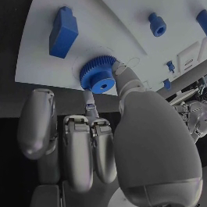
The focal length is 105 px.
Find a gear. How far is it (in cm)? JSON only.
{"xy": [97, 73], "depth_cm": 13.1}
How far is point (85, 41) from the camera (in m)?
0.095
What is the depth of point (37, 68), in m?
0.094
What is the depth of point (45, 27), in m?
0.064
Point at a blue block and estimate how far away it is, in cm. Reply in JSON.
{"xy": [62, 32], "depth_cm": 5.1}
